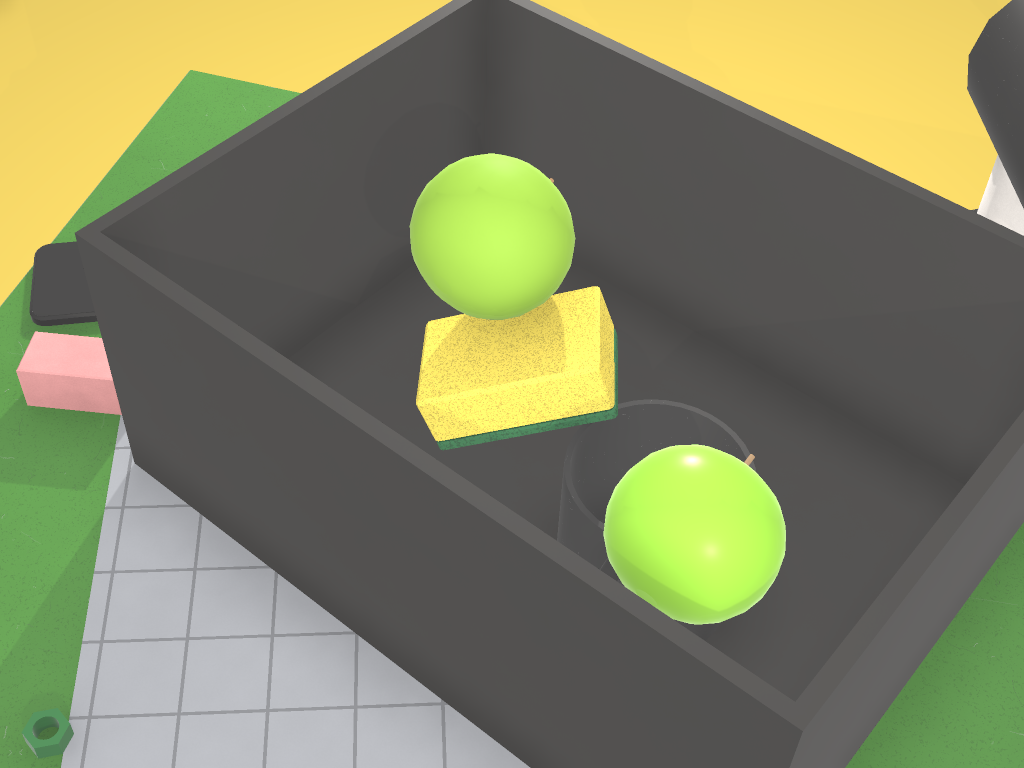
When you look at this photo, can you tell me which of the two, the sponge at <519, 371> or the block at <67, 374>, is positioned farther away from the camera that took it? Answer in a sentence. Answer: The block is the more distant one.
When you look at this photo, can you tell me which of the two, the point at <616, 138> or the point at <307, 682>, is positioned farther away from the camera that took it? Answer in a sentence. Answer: The point at <616, 138> is the more distant one.
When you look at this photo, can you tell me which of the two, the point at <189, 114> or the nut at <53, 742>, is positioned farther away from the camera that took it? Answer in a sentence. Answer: The point at <189, 114> is the more distant one.
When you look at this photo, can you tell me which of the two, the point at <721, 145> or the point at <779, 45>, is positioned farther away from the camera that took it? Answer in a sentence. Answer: The point at <779, 45> is the more distant one.
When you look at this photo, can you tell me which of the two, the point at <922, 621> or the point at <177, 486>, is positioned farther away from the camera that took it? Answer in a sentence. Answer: The point at <177, 486> is the more distant one.
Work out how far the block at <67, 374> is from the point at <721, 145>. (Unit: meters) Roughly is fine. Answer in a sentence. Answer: The distance is about 0.38 meters.
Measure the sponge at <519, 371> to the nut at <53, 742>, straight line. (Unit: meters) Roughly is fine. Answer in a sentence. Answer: I'd say 0.28 meters.
